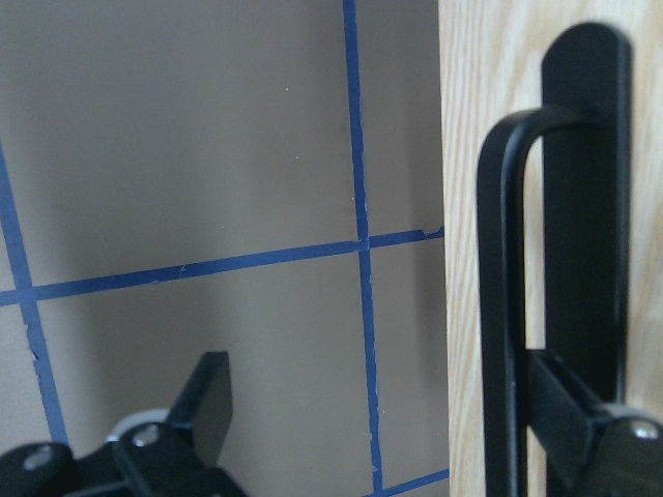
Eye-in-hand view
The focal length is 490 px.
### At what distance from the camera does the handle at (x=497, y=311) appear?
The handle at (x=497, y=311) sits about 13.8 cm away.

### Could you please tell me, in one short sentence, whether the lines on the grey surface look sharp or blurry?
The lines look fairly sharp, with their edges clearly visible.

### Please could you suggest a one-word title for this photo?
Handle

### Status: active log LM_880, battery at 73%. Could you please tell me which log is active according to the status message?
LM_880

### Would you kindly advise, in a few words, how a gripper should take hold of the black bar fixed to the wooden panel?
Close the jaws around the bar

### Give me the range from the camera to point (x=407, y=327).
The depth is 42.2 cm.

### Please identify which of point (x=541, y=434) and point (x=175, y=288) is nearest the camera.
It's point (x=541, y=434).

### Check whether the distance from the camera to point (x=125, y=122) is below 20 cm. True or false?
false

